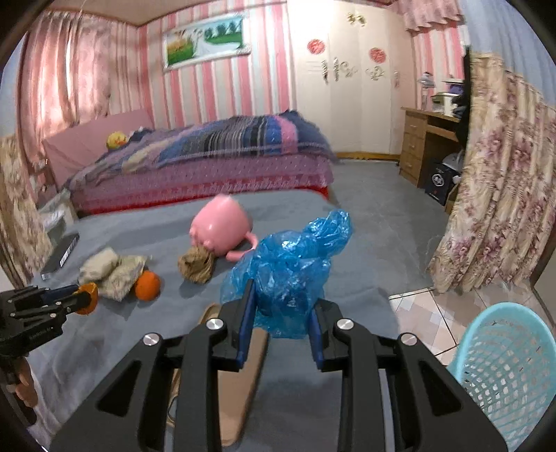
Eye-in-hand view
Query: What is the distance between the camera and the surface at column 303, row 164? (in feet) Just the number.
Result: 3.6
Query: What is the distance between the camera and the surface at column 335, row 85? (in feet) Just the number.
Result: 6.5
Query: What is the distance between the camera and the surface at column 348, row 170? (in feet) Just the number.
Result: 6.8
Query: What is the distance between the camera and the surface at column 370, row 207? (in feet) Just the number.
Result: 4.7
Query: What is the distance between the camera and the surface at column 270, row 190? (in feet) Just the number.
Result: 3.9
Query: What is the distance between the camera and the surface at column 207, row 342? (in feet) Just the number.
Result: 0.2
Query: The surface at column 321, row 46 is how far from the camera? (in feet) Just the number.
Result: 5.6
